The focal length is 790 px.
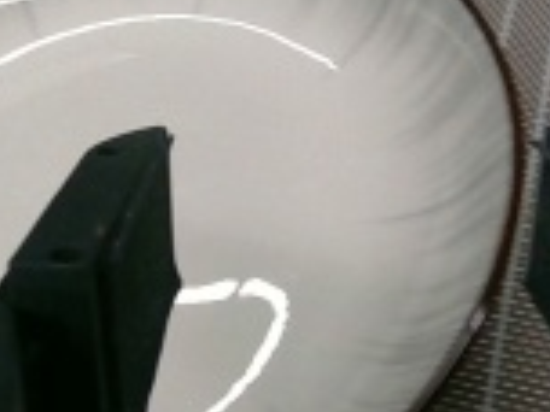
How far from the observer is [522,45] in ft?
0.643

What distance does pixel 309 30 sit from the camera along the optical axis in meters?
0.197

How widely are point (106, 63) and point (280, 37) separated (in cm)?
4.9

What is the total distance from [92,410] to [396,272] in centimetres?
9.4

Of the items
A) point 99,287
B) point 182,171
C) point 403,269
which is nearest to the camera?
point 99,287

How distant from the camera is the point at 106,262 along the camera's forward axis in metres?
0.074

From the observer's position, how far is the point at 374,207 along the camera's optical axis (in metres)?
0.170

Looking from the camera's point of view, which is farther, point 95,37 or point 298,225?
point 95,37

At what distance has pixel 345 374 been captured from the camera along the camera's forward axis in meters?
0.151

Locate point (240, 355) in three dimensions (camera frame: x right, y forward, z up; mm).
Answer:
(-7, 158, -29)

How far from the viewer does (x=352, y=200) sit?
0.567 feet

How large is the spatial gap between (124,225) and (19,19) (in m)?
0.160

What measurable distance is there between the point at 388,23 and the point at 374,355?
7.7 cm

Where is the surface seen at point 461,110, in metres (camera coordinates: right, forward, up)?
(0.038, 0.161, 0.020)

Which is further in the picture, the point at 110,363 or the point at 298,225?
the point at 298,225

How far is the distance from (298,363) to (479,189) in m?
0.048

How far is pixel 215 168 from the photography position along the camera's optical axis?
0.187 meters

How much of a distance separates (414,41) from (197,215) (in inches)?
2.47

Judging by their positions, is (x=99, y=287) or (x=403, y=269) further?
(x=403, y=269)

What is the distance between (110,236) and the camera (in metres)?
0.076

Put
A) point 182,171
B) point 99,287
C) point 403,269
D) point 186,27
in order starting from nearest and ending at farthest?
point 99,287, point 403,269, point 182,171, point 186,27

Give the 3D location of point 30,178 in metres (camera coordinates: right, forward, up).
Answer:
(-0.060, 0.195, 0.007)

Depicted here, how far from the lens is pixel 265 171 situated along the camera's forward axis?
7.21 inches
